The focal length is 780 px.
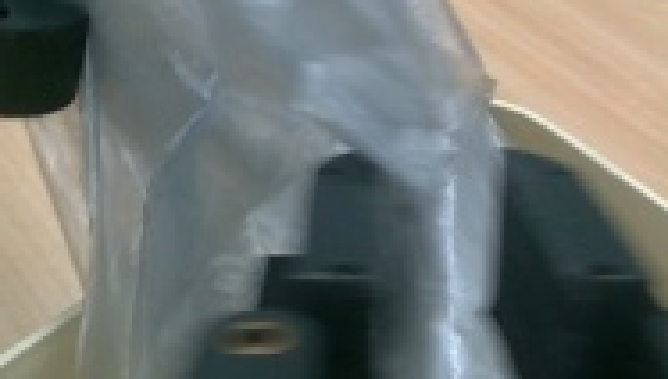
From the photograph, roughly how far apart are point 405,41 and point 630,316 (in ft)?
0.16

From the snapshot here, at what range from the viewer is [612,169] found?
17.8 centimetres

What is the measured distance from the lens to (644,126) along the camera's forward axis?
0.39 metres

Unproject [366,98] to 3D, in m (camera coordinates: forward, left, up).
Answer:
(0.102, -0.004, 0.012)

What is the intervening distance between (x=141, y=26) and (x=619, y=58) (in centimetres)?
37.3

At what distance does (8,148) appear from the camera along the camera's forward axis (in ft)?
1.19

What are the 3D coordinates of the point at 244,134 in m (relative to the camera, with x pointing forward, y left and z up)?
(0.107, 0.012, 0.008)

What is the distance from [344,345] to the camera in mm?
73

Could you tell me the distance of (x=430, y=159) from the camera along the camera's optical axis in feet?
0.33

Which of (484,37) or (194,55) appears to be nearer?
(194,55)

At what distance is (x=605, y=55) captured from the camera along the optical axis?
42.6 centimetres

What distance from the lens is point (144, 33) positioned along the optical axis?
10.6 centimetres

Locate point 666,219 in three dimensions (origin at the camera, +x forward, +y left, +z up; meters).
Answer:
(0.173, -0.075, -0.007)

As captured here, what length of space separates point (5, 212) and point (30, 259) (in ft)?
0.09

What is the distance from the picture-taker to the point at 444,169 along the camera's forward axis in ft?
0.33

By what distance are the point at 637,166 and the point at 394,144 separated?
0.31 metres

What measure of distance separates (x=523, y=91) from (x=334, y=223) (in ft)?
1.11

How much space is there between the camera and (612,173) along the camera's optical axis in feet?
0.58

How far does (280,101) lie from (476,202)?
2.9 centimetres
